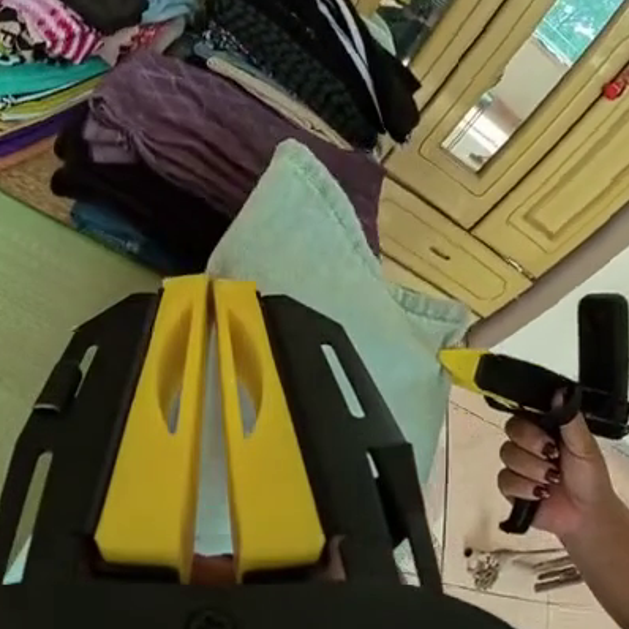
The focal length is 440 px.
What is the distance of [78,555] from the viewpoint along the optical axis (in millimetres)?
56

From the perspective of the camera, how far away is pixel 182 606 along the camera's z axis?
0.162 ft

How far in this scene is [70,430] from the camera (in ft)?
0.237

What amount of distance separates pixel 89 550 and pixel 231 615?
2.6 cm

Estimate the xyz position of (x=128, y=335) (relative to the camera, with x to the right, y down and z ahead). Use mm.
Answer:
(-42, 5, 95)

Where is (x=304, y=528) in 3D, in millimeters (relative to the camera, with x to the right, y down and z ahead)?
(0, 35, 68)

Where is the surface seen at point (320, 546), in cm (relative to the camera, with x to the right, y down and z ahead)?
(0.2, 3.7, 6.6)

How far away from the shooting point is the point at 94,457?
0.069 metres

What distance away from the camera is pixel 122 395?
8.1cm

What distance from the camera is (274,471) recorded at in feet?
0.247

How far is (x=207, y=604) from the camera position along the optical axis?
0.050 metres

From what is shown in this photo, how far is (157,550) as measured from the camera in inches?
2.37

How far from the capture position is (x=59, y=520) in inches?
2.30

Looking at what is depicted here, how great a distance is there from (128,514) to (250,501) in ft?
0.066
